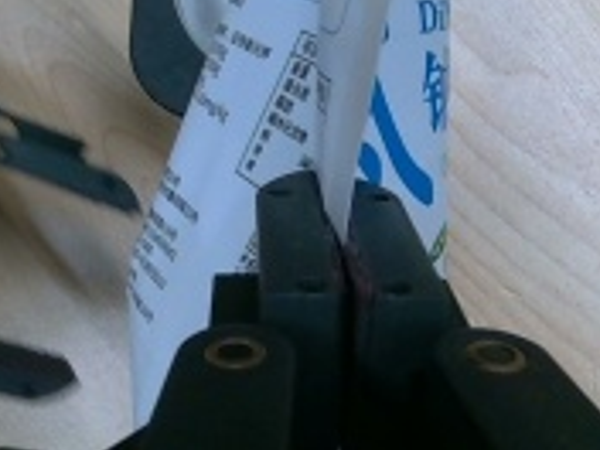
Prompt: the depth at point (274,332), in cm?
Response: 7.7 cm

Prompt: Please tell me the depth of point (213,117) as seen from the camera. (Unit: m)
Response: 0.135 m

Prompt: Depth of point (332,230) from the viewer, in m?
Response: 0.097 m

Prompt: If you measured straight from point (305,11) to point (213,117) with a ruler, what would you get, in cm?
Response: 2.5 cm

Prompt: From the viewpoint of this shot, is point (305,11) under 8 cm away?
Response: no

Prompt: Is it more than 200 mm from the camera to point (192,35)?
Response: no

